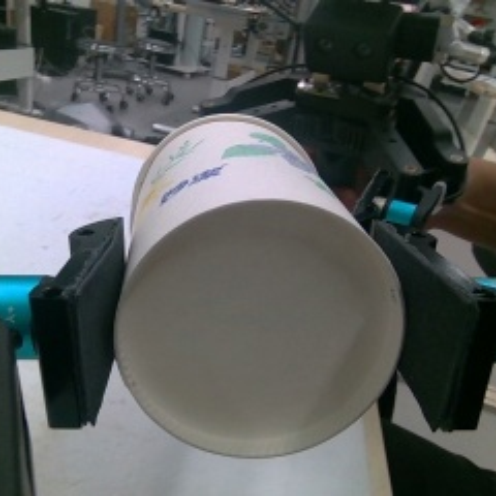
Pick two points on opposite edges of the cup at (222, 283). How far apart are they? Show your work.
True span ≈ 5.0 cm
Endpoints: (126, 270), (401, 308)
Apparent span = √((401 − 126)² + (308 − 270)²) = 278 px
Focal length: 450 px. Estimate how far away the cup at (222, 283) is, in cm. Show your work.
Depth = focal length × true span / apparent span = 450 × 5.0 / 278 = 8.1 cm
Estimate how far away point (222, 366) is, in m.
0.084
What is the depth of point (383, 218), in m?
0.168
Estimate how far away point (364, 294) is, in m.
0.081
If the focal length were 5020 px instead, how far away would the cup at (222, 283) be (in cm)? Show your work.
Depth = focal length × true span / apparent span = 5020 × 5.0 / 278 = 90.3 cm
